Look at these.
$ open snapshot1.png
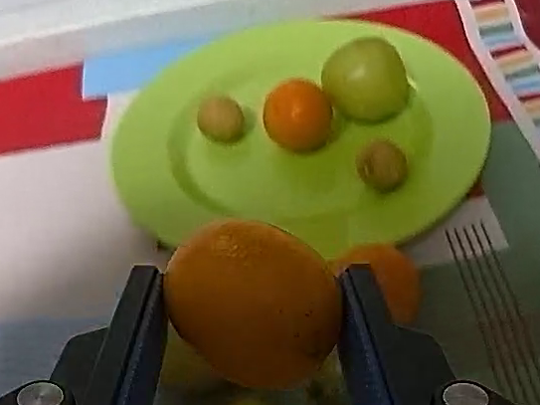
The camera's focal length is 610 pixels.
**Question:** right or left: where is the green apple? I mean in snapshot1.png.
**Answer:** Right

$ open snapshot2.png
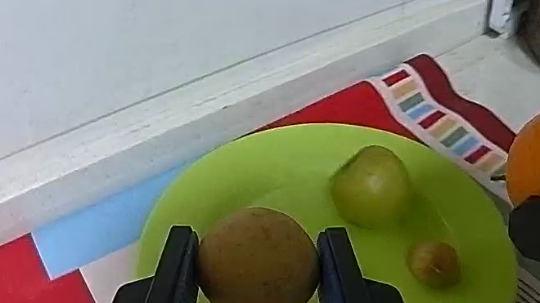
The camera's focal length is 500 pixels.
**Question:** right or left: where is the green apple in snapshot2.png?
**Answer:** Right

